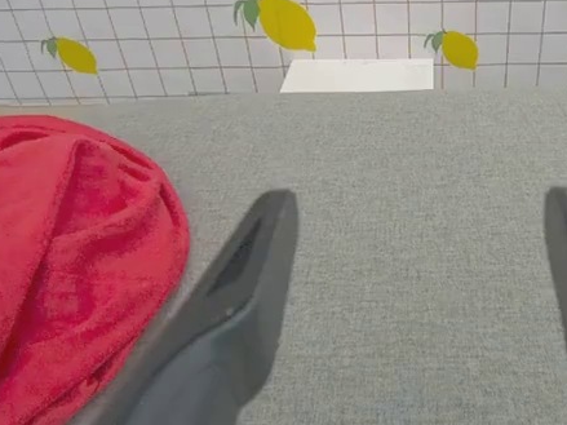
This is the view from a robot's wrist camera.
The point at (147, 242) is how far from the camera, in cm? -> 32 cm
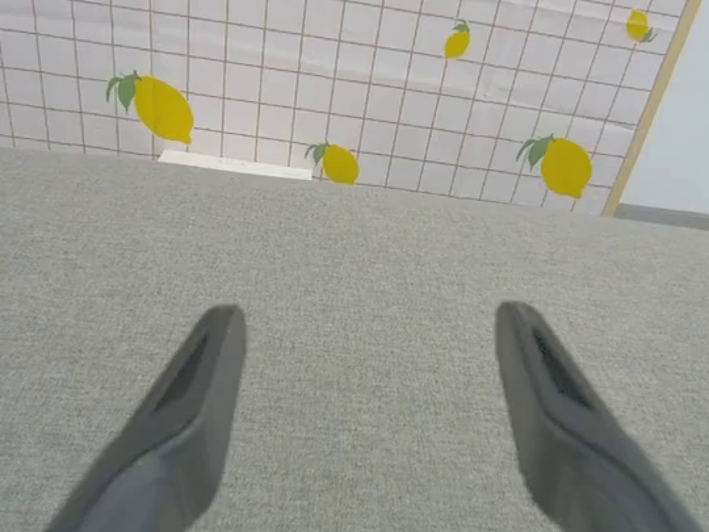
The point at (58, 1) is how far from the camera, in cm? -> 82 cm
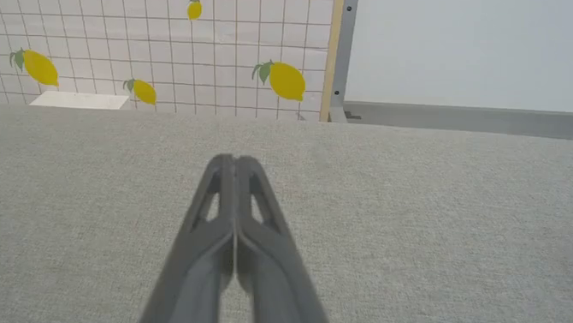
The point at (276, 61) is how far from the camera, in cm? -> 91 cm
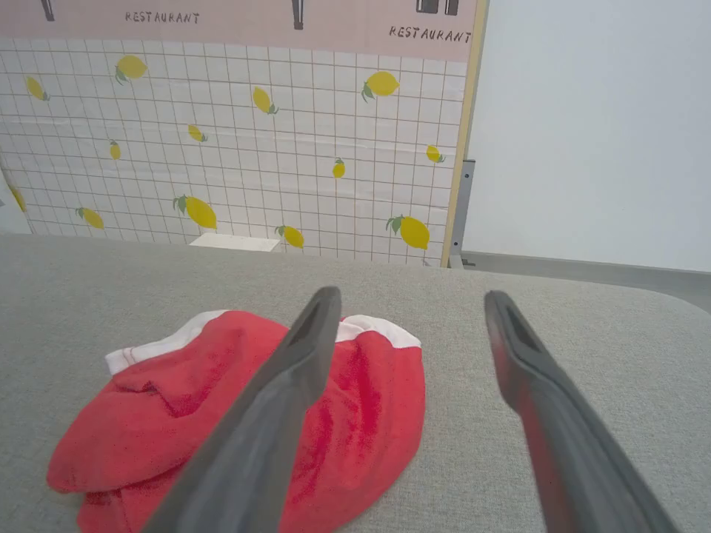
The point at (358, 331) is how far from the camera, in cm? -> 27 cm
